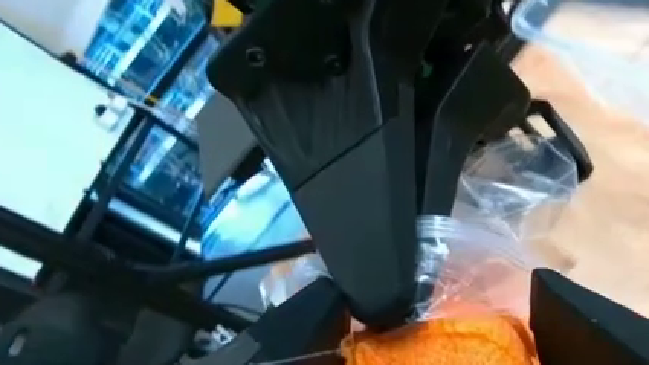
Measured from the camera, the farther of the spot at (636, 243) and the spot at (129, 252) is the spot at (129, 252).
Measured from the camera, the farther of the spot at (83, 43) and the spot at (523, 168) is the spot at (83, 43).
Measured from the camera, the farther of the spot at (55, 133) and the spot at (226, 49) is the spot at (55, 133).
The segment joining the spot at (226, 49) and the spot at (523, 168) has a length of 0.11 m.
